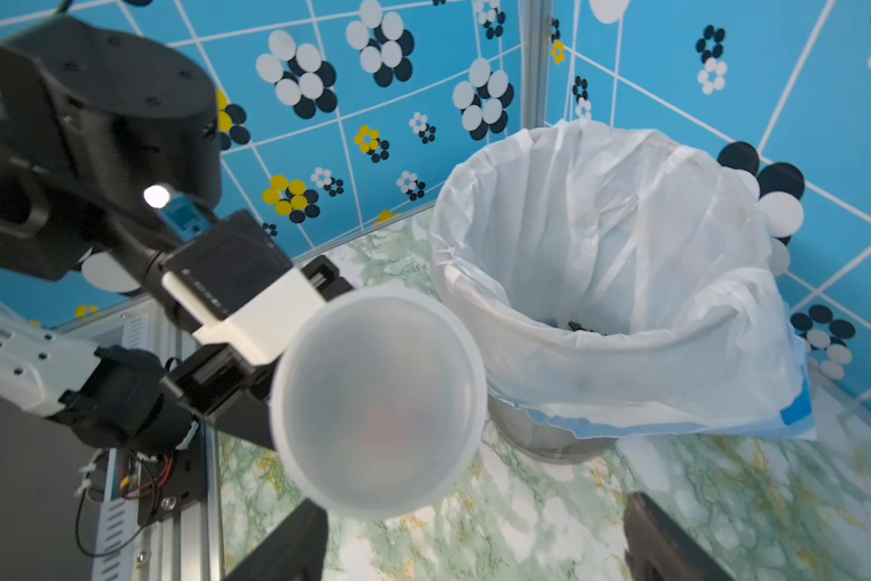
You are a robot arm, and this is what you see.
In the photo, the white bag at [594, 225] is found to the right of the gripper.
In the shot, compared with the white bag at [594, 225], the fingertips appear lower.
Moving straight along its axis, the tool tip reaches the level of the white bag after 312 millimetres.
